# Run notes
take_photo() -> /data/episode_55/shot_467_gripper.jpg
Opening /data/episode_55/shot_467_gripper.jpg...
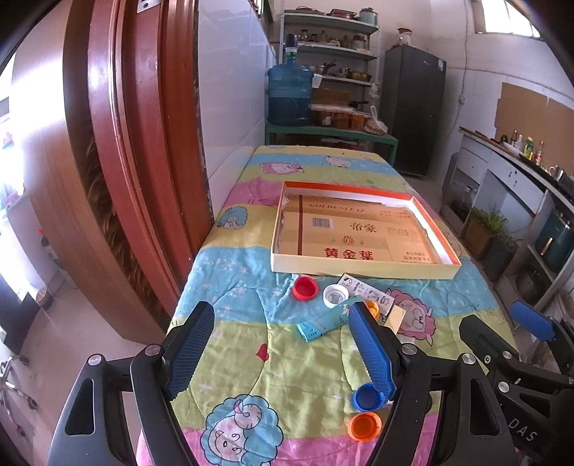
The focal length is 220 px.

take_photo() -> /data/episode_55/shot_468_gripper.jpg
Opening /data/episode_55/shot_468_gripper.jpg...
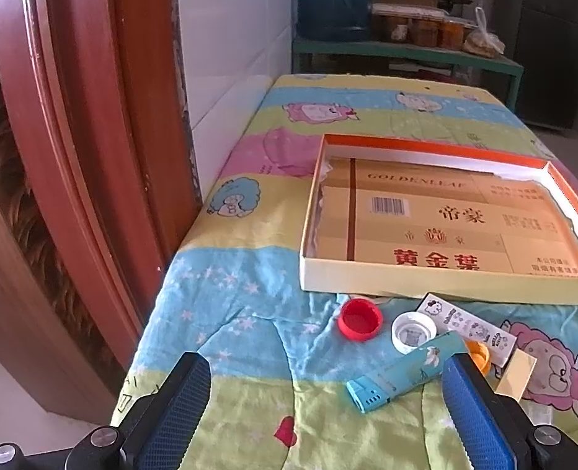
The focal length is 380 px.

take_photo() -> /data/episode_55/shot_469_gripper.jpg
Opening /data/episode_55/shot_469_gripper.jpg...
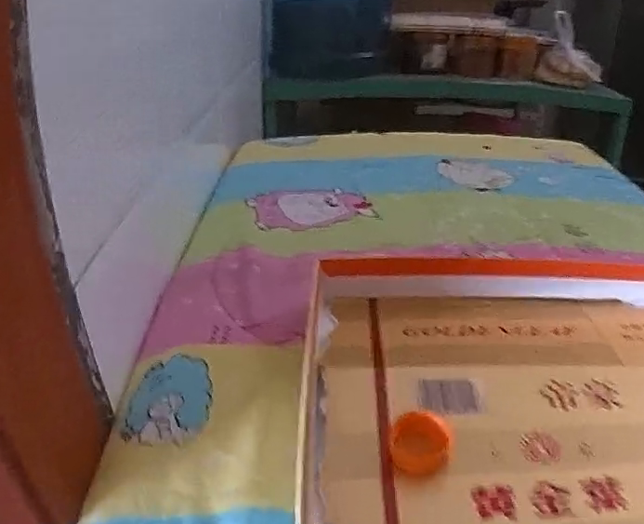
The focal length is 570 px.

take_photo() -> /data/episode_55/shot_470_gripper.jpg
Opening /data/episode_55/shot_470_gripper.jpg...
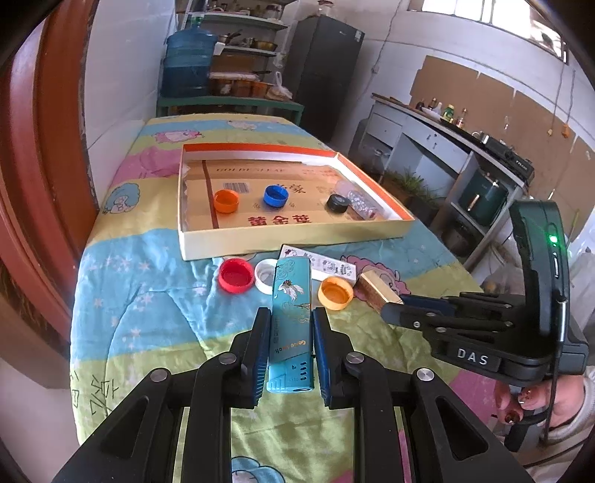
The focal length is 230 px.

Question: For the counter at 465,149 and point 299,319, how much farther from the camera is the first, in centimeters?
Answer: Around 77.0 cm deeper.

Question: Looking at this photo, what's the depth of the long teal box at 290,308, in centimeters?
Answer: Looks like 12.1 cm.

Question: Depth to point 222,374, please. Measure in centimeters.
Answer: Close to 6.8 cm.

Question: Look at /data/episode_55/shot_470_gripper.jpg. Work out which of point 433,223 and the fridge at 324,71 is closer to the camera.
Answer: I'd say point 433,223.

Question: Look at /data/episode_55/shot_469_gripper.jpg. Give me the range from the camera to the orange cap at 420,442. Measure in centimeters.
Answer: It's 26.1 cm away.

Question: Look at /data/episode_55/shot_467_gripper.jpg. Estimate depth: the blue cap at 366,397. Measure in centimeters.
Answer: 16.4 cm, roughly.

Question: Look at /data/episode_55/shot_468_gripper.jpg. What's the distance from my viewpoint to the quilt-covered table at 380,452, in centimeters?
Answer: Estimated at 18.8 cm.

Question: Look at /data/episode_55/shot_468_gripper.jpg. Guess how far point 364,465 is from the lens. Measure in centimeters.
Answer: Approximately 18.2 cm.

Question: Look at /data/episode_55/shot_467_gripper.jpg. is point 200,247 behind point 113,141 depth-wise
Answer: yes

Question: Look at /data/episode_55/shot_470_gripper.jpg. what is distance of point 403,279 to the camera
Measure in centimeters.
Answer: Approximately 24.5 cm.

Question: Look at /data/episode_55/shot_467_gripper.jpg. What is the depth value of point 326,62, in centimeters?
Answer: Looks like 175.7 cm.

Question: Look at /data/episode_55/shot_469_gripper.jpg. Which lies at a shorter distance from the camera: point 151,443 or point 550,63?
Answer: Point 151,443 sits closer.

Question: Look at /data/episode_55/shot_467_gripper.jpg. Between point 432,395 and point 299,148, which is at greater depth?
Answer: Point 299,148, I'd say.

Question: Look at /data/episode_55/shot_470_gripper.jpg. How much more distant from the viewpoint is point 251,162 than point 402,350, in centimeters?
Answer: Roughly 18.8 cm farther from the camera.

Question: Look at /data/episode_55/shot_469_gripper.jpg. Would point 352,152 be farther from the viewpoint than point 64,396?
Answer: yes

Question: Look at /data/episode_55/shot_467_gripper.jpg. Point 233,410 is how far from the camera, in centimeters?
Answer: I'd say 15.9 cm.

